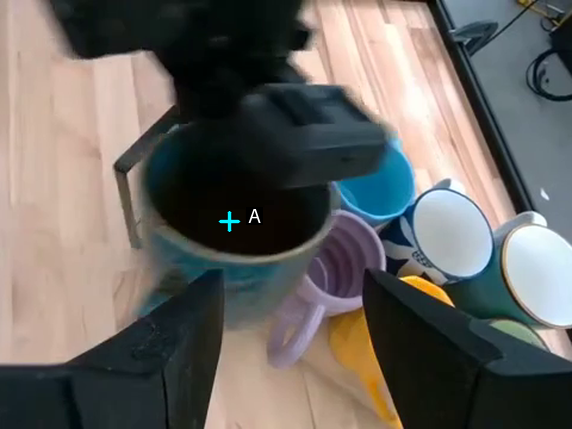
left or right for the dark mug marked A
Left.

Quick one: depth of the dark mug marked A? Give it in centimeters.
24.3cm.

